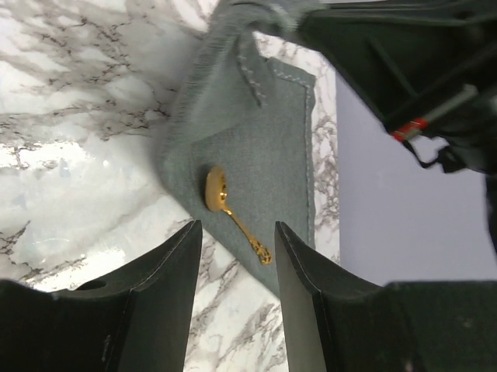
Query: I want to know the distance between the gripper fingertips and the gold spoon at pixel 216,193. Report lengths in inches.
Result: Roughly 6.9 inches.
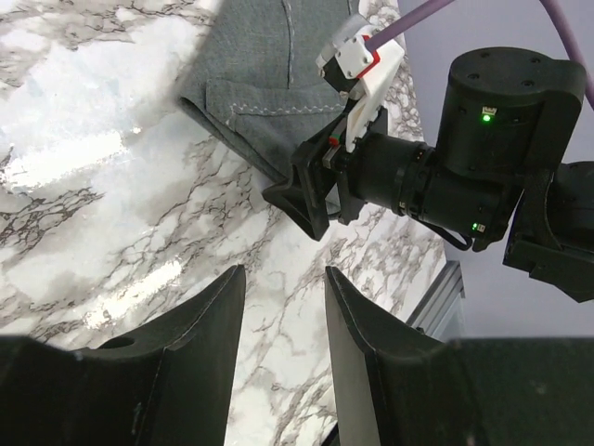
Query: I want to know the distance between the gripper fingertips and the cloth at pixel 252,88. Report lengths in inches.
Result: Roughly 9.3 inches.
